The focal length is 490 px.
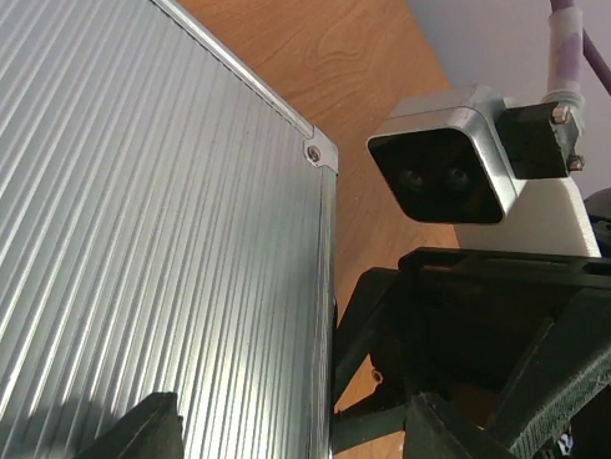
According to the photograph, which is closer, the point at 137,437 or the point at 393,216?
the point at 137,437

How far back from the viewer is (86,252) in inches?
4.03

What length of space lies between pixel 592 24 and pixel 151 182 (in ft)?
2.129

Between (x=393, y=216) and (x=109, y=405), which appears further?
(x=393, y=216)

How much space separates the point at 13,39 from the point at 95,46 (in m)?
0.020

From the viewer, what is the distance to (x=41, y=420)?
83 millimetres

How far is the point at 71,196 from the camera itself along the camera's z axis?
10.5 centimetres

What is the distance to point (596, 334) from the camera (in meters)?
0.130

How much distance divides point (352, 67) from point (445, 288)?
0.268m

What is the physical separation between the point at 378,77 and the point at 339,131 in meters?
0.122

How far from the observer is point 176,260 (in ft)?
0.392

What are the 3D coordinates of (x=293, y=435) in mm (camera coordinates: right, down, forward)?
(-3, 54, 127)

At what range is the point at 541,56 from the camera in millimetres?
628

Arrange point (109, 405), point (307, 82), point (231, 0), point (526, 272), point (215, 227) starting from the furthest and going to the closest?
point (307, 82)
point (231, 0)
point (526, 272)
point (215, 227)
point (109, 405)

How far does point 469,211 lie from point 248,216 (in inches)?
2.96

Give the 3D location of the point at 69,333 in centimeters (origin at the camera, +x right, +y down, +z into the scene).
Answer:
(-4.6, 2.0, 9.3)

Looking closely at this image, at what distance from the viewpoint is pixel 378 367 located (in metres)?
0.205

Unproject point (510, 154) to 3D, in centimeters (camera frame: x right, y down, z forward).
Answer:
(6.4, -2.4, 15.6)

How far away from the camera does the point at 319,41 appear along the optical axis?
1.225ft

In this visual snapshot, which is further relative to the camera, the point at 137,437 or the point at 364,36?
the point at 364,36

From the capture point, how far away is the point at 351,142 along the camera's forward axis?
355 mm

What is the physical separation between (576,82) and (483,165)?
0.041 m

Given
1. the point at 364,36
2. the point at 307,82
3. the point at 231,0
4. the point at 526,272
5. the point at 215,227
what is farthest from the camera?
the point at 364,36
